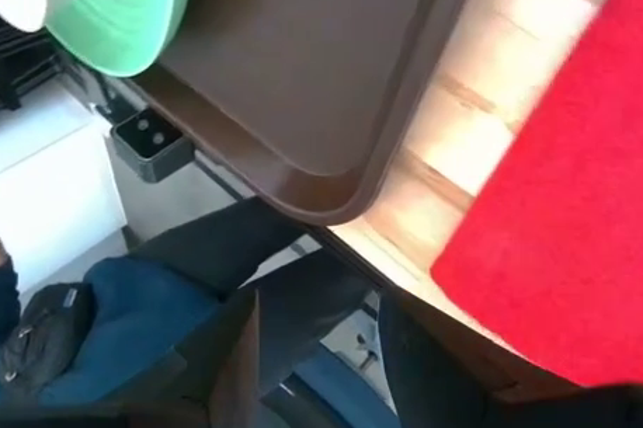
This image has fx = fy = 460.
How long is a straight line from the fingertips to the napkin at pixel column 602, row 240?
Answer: about 128 mm
